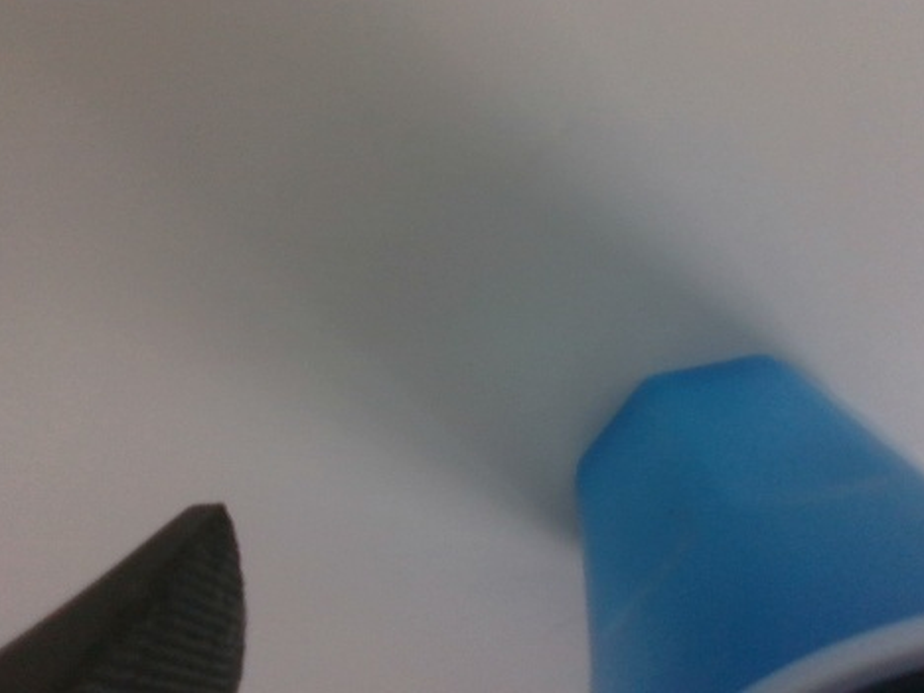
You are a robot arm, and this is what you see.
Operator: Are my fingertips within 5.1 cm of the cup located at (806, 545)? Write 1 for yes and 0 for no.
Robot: 1
